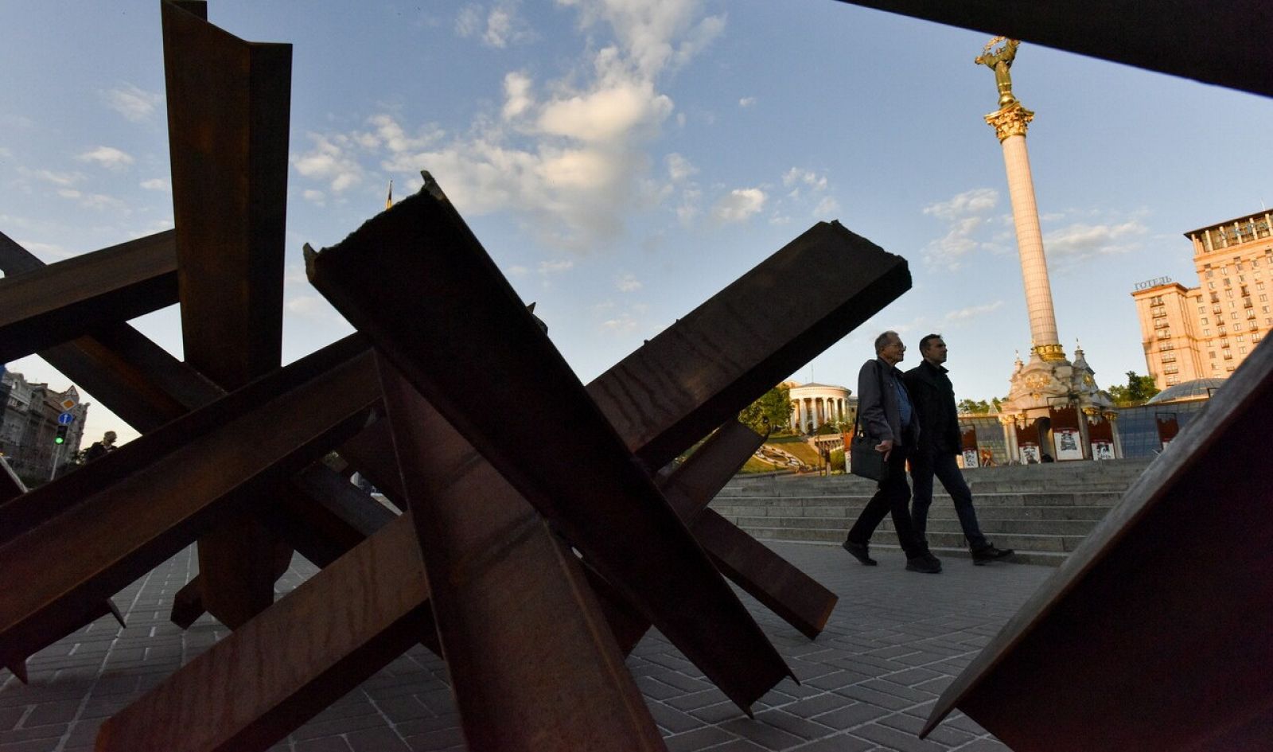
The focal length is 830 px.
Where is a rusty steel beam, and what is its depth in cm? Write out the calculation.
Pixel: (536, 403)
Edge pixels: (364, 227), (765, 688)
Span in the image = sqrt((765 - 364)**2 + (688 - 227)**2) = 611 px
Actual span ~ 133.5 cm
Depth = focal length * actual span / span in the image = 830 * 133.5 / 611 = 181.4 cm
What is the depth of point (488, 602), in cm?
201.7
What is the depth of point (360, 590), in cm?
227.8
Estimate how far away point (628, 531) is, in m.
2.015
